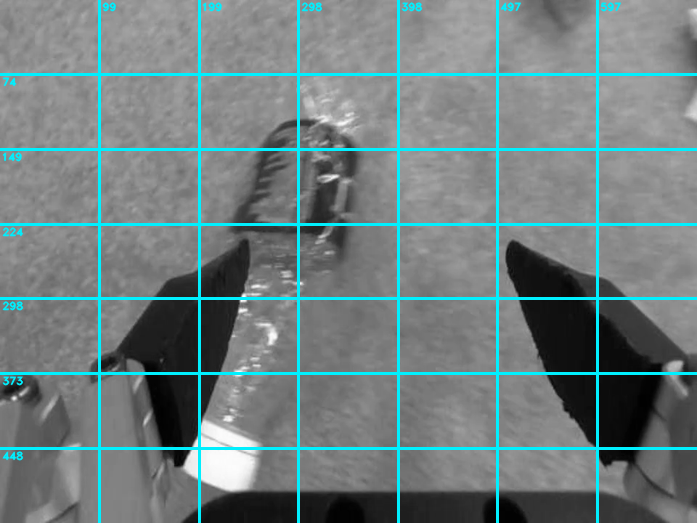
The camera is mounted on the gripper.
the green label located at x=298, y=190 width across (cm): 6.1
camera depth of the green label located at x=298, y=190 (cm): 20.2
